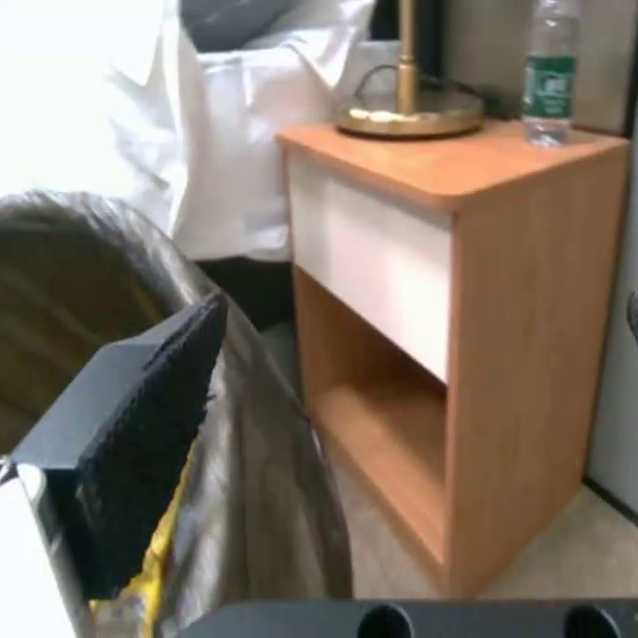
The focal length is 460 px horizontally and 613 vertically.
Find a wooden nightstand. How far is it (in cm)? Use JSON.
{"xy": [456, 259], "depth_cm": 45.4}
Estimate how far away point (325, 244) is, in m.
0.67
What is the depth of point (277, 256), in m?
0.76
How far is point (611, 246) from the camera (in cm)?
63.7
